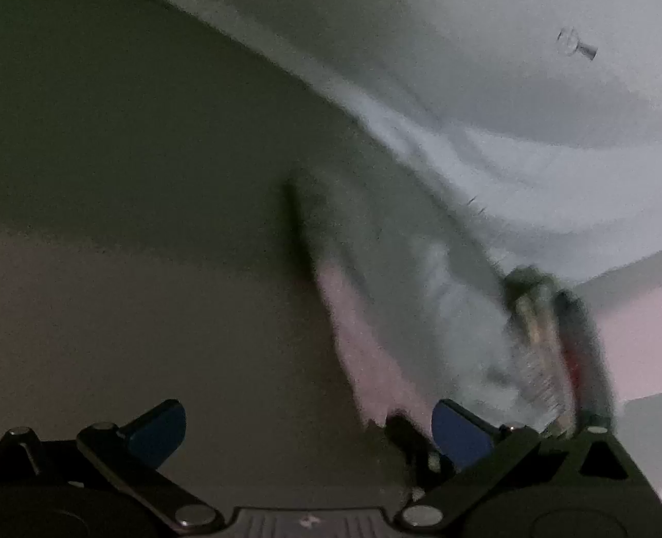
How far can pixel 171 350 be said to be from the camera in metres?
0.166

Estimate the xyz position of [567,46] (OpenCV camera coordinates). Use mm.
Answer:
(237, -230, 283)

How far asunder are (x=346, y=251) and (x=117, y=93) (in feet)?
0.677

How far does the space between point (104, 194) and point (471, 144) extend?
43.0cm

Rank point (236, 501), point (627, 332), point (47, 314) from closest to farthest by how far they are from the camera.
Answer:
point (47, 314) < point (236, 501) < point (627, 332)

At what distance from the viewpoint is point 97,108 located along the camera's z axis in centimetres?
18.7

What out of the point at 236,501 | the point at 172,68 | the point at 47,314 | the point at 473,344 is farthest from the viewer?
the point at 473,344

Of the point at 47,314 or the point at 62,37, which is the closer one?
the point at 47,314

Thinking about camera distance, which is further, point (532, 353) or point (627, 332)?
point (627, 332)

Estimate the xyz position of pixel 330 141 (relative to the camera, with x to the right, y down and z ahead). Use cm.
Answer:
(0.0, -12.8, 37.2)

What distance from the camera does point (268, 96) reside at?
327 mm

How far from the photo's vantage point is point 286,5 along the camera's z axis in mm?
289

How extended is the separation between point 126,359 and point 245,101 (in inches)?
9.31

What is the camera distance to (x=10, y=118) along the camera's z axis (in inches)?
5.53

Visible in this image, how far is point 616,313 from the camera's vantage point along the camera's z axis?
2.276ft

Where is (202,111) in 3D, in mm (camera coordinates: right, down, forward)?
(-91, -117, 253)

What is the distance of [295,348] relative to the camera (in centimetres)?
22.5

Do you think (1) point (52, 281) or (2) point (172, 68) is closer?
(1) point (52, 281)

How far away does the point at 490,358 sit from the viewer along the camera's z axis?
1.474 ft

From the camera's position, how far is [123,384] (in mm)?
141

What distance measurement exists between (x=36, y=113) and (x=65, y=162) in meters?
0.041

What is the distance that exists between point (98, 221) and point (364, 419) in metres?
0.204

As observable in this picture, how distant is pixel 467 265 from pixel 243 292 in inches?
15.74
